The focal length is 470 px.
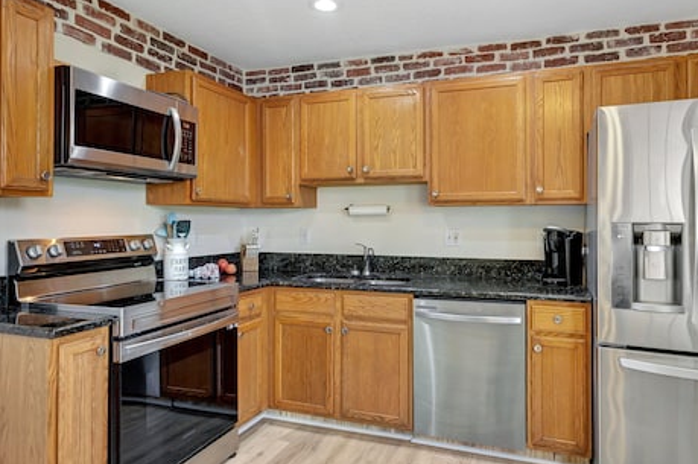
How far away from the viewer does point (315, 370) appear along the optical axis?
3.02 meters

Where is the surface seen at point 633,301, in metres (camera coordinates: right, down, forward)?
(1.33, 0.32, 2.12)

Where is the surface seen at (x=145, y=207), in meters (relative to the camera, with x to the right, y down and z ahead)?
(-1.21, -0.15, 2.95)

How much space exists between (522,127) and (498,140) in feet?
0.53

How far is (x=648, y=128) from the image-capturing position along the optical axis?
2027mm

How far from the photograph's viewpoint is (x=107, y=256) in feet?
8.67

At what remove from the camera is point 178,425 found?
7.71 ft

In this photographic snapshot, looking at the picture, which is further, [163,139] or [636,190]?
[163,139]

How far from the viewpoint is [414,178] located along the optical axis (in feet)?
10.0

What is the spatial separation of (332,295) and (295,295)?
0.84 feet

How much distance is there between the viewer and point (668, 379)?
204cm

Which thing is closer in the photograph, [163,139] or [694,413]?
[694,413]

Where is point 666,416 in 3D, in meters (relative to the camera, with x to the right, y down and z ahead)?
(1.44, 0.83, 2.06)

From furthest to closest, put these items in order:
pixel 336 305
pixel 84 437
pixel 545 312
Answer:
1. pixel 336 305
2. pixel 545 312
3. pixel 84 437

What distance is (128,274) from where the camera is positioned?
2760 millimetres

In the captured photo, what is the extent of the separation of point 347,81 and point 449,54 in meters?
0.75

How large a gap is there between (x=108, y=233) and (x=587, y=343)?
2.63 m

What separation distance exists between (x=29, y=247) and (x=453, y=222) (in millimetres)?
2371

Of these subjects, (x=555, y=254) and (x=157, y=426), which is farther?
(x=555, y=254)

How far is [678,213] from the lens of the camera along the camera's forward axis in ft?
6.49

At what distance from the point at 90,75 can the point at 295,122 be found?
142cm

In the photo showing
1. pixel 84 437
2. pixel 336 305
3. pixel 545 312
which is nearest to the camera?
pixel 84 437

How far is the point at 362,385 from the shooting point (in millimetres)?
2899
